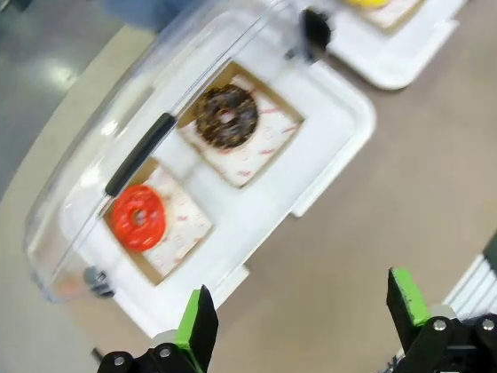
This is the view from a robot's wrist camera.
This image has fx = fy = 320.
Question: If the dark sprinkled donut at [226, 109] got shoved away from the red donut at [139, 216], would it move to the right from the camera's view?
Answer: yes

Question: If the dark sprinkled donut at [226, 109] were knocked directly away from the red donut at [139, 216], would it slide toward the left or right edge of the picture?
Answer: right

